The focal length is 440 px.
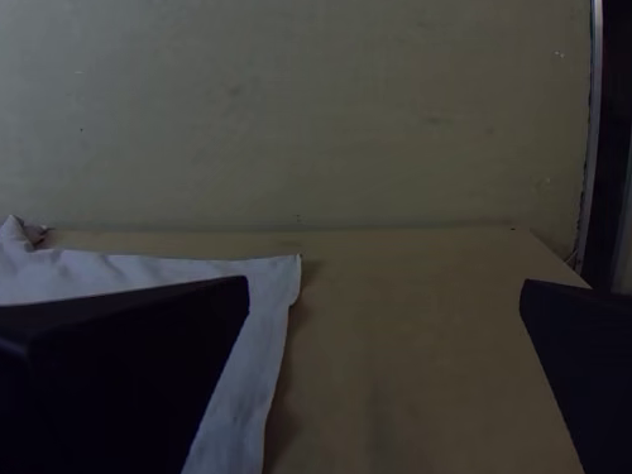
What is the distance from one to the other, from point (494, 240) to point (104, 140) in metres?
0.552

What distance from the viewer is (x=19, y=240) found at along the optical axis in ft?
1.710

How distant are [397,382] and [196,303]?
23.5 cm

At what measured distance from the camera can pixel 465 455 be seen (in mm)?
220

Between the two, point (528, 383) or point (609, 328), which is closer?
point (609, 328)

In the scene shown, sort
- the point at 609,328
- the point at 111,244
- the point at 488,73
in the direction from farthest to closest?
the point at 111,244
the point at 488,73
the point at 609,328

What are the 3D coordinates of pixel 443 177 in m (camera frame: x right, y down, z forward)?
(0.167, -0.077, 0.552)

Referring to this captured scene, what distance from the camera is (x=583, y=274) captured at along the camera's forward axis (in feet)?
1.929

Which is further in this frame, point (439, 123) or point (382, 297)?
point (439, 123)

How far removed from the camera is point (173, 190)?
1.922 ft

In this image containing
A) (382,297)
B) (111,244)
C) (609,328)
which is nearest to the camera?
(609,328)

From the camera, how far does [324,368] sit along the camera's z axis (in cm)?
31.1

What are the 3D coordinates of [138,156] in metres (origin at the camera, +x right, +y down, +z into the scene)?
(-0.254, -0.106, 0.573)

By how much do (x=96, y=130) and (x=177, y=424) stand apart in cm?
59.8

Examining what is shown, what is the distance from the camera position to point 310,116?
1.762 feet

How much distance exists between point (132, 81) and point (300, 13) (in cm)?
25.0

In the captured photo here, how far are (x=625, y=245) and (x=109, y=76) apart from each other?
2.683 ft

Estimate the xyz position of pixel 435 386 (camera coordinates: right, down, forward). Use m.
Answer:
(0.079, 0.106, 0.283)

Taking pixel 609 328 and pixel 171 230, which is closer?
pixel 609 328

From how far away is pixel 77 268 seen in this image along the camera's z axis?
18.15 inches

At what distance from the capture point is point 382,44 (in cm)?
49.8

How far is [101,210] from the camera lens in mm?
607

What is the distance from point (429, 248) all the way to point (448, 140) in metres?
0.147
